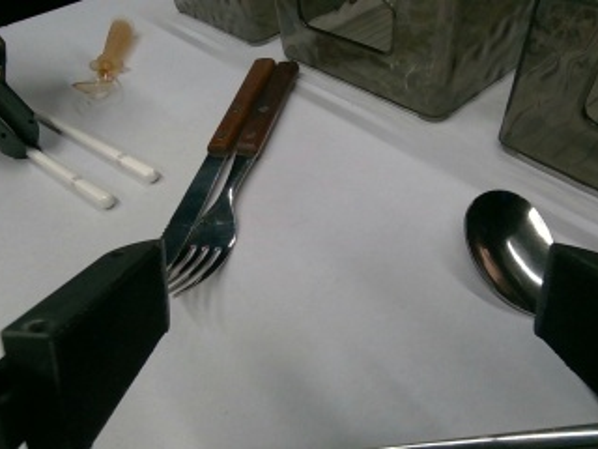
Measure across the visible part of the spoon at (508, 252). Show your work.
Real span ~ 3.3 cm
Edges: (482, 275), (545, 222)
Apparent span = sqrt((545 - 482)**2 + (275 - 222)**2) = 82 px
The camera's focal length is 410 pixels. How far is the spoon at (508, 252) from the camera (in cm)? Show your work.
Distance = focal length * real span / apparent span = 410 * 3.3 / 82 = 16.5 cm
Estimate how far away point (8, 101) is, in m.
0.261
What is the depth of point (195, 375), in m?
0.152
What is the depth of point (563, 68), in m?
0.164
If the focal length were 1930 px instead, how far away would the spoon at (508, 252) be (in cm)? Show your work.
Distance = focal length * real span / apparent span = 1930 * 3.3 / 82 = 77.7 cm
